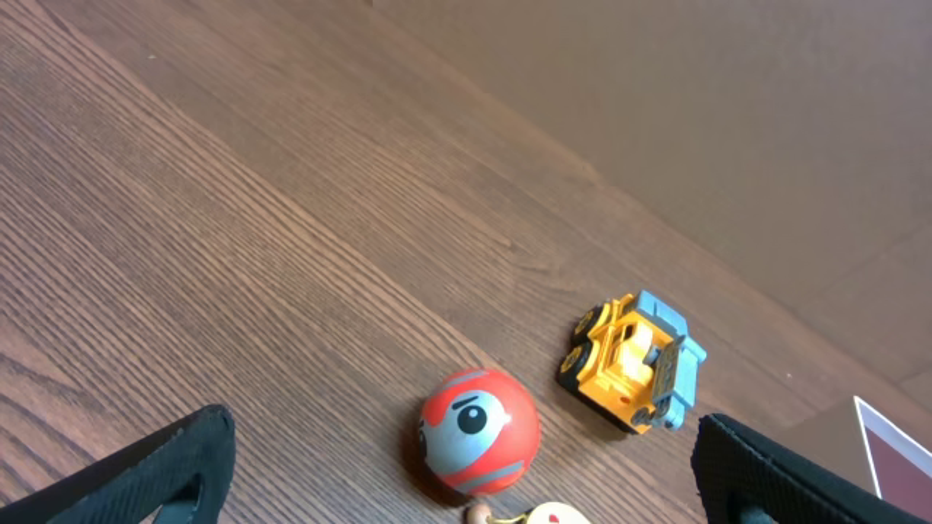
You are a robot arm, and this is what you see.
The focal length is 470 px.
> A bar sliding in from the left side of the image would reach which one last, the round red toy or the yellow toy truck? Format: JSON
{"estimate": "the yellow toy truck"}
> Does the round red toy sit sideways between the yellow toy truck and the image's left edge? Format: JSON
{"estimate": "yes"}
